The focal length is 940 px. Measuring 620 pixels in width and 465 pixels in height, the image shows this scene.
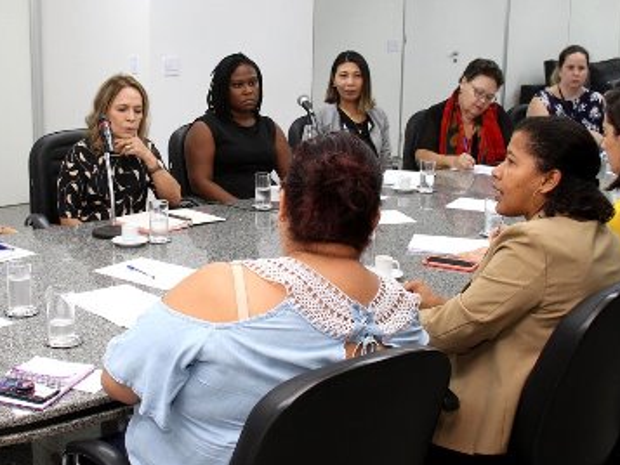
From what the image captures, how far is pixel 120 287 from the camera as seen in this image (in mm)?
2456

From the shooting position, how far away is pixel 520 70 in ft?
36.7

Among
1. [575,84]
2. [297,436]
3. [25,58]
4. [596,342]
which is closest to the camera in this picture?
[297,436]

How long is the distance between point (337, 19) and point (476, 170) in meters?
4.41

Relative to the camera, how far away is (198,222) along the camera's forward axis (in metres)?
3.37

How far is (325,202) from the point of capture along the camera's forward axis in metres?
1.56

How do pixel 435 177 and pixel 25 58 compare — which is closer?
pixel 435 177

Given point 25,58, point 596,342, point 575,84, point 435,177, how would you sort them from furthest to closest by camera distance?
1. point 25,58
2. point 575,84
3. point 435,177
4. point 596,342

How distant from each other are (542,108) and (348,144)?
4.06m

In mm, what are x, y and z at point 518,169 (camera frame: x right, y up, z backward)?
(481, 147, -2226)

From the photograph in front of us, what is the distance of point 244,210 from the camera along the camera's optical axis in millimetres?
3671

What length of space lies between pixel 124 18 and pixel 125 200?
109 inches

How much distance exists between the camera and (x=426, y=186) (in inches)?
166

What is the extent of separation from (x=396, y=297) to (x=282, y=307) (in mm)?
267

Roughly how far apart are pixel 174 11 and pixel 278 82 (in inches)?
42.0

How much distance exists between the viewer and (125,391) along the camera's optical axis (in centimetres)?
163

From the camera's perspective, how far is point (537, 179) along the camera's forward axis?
2.20 metres

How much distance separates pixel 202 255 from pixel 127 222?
1.11 ft

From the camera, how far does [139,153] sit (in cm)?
367

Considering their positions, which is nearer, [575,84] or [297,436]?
[297,436]

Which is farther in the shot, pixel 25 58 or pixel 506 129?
pixel 25 58

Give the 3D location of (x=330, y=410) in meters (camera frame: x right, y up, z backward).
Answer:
(0.03, -0.26, -1.36)

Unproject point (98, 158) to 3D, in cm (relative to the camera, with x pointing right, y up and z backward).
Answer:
(-82, 29, -359)
